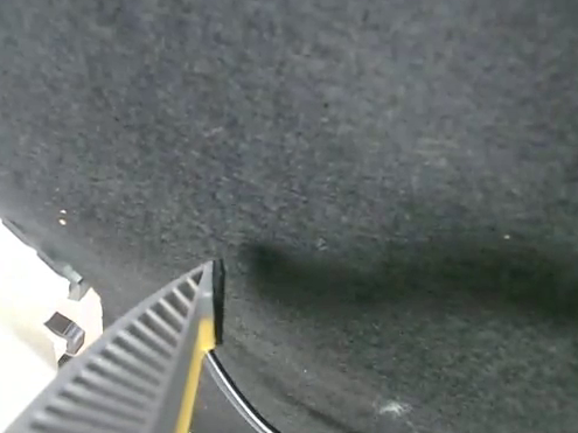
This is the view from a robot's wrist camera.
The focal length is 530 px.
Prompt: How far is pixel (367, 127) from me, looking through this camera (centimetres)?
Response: Approximately 10.0 cm.

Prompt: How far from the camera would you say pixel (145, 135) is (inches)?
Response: Approximately 4.9 in.

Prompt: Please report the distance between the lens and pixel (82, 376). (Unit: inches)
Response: Approximately 3.6 in.

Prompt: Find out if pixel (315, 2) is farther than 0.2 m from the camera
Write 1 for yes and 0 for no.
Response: 0

